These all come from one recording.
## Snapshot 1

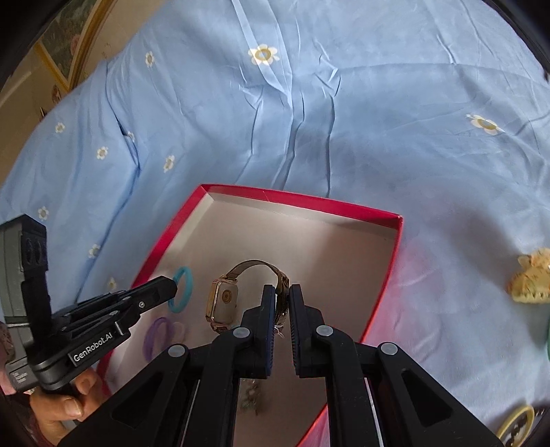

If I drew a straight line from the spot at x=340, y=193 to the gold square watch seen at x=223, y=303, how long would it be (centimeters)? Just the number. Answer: 13.4
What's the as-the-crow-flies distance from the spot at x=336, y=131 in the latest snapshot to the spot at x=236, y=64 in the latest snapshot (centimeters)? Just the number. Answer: 22.5
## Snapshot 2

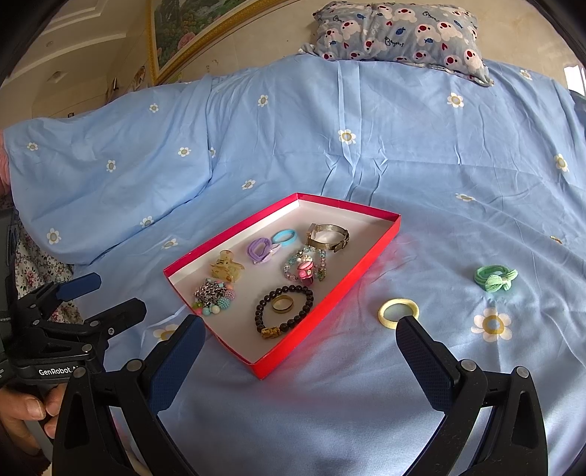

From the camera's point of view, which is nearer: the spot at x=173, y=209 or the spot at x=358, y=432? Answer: spot at x=358, y=432
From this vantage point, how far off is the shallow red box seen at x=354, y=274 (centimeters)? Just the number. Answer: 22.9
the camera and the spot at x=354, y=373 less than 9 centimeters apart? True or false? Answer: false
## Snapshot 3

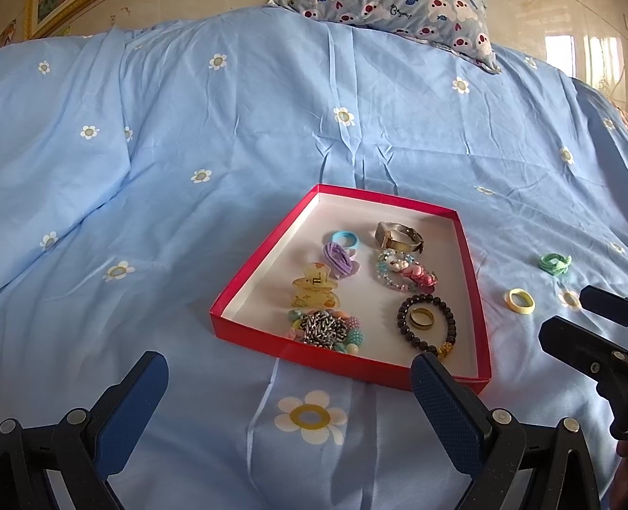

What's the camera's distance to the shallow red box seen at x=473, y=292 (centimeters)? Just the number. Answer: 24.6
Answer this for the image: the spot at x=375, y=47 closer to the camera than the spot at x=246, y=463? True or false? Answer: false
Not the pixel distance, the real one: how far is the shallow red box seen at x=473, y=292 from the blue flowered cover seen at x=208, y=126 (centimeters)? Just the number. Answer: 61.5
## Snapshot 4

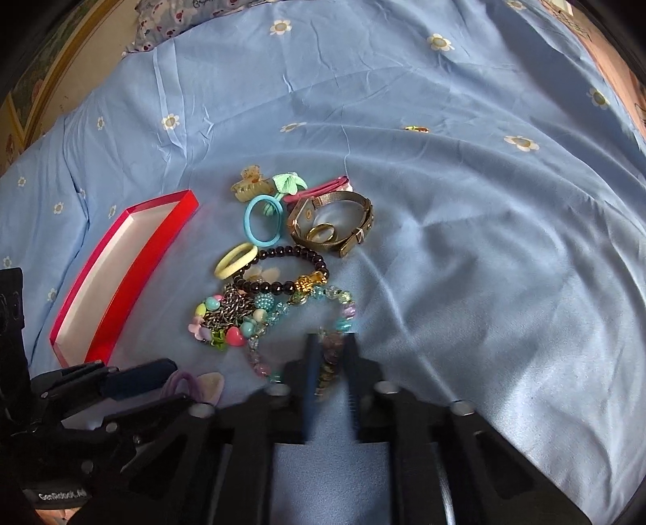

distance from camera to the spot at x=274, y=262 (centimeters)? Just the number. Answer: 18.2
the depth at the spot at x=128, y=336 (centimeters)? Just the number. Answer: 17.7
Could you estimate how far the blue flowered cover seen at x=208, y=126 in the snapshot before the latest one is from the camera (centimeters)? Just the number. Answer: 59.2
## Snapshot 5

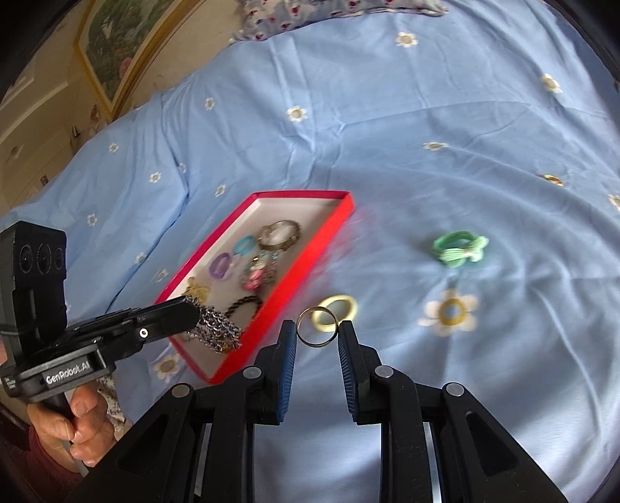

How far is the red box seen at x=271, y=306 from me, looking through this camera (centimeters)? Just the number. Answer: 23.0
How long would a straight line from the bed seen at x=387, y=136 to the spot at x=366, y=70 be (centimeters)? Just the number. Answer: 18.0
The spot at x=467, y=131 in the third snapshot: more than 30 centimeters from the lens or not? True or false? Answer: true
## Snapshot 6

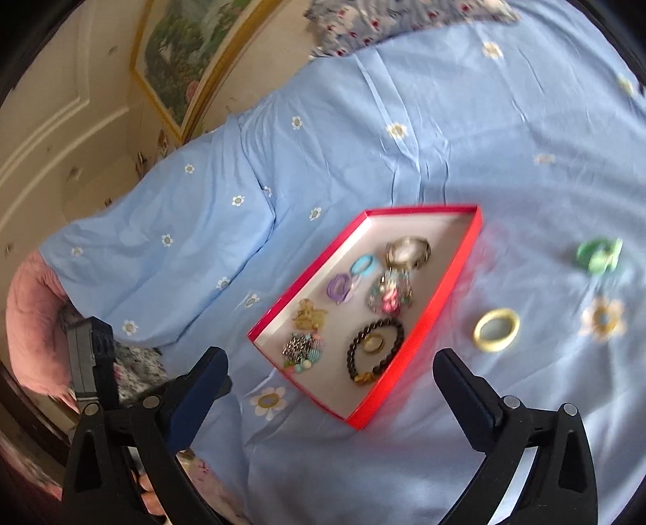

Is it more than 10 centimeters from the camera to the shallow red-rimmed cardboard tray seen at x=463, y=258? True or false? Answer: true
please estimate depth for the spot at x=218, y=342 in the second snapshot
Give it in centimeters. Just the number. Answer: 19.8
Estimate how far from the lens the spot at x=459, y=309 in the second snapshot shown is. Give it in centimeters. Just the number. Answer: 16.9
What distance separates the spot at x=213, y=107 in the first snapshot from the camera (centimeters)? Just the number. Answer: 33.2
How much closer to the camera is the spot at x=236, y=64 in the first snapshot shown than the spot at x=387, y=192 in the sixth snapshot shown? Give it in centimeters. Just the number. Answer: 25.5
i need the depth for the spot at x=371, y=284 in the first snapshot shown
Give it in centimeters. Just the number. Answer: 12.1
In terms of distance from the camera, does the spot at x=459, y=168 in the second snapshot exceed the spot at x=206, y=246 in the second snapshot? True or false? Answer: true
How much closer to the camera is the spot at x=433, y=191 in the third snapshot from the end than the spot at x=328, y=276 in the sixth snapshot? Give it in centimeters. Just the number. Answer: 21.2
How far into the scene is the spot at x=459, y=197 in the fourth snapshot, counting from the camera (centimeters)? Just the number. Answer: 15.8
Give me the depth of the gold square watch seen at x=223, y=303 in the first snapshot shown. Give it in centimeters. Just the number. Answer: 14.0
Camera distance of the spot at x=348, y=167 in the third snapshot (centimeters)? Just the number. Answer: 56.6
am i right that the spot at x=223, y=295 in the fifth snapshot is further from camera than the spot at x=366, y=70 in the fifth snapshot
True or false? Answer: false
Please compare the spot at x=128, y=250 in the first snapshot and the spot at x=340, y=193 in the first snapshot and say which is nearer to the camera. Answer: spot at x=340, y=193 in the first snapshot
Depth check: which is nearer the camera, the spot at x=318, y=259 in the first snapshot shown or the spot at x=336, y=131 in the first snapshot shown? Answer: spot at x=318, y=259 in the first snapshot shown
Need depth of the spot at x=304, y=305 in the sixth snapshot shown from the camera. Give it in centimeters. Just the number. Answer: 30.0
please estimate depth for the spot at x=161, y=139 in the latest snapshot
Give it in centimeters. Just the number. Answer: 152.9
